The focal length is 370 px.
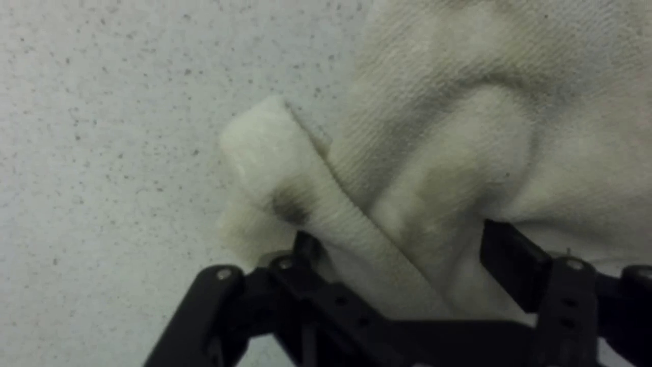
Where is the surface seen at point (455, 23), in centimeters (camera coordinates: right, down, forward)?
(4.1, -5.1, 11.8)

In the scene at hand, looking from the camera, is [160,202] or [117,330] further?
[117,330]

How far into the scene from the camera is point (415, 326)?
93mm

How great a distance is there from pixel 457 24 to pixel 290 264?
9.2 centimetres

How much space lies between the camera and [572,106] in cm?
12.6

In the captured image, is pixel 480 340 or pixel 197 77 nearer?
pixel 480 340

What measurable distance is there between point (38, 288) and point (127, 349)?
0.060 metres

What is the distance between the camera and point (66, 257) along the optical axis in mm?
197

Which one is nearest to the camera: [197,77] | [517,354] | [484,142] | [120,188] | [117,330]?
[517,354]

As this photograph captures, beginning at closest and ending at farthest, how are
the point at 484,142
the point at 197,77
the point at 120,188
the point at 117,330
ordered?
the point at 484,142, the point at 197,77, the point at 120,188, the point at 117,330

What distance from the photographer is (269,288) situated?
0.114m

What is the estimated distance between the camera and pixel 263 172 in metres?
0.139

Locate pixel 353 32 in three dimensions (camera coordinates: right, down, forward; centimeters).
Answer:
(1.0, -5.6, 13.7)

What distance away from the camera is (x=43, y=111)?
0.166 metres

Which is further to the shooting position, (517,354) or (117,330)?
(117,330)

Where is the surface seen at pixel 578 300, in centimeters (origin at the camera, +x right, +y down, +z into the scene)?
(6.3, 2.9, 9.3)

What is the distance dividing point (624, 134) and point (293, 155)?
0.114 m

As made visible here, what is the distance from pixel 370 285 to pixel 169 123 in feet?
0.360

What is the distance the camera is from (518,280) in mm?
135

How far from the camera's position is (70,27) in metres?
0.150

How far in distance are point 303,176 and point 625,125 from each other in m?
0.111

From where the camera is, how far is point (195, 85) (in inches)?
6.01

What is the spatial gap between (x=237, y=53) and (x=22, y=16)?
0.293ft
